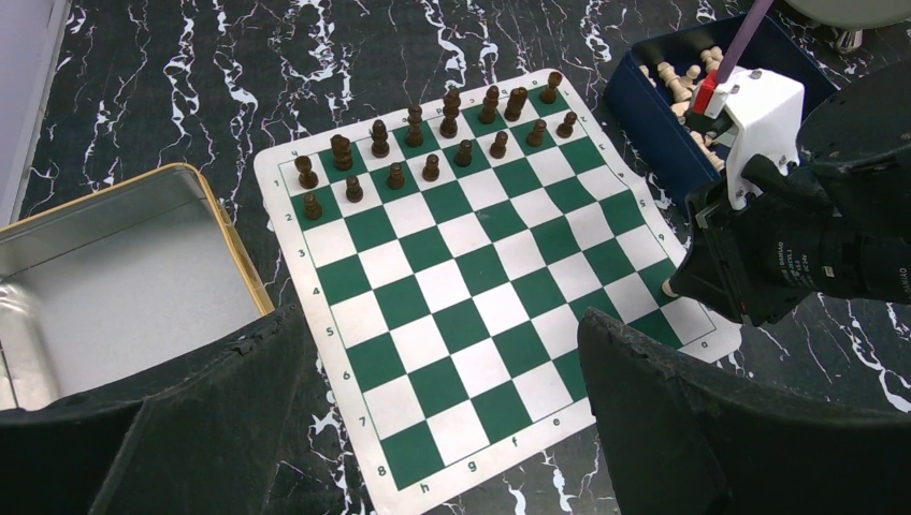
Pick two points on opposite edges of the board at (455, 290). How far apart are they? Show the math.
Real span ≈ 32.9 cm
Opposite edges: (316, 341), (659, 217)
Apparent span = √((659 - 316)² + (341 - 217)²) = 365 px
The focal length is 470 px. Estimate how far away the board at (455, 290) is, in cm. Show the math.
Depth = focal length × real span / apparent span = 470 × 32.9 / 365 = 42.4 cm
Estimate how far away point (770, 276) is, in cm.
28.0
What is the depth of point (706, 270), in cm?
33.5
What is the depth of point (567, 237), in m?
0.42
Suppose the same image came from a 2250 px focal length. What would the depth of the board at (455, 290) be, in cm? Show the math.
Depth = focal length × real span / apparent span = 2250 × 32.9 / 365 = 202.8 cm
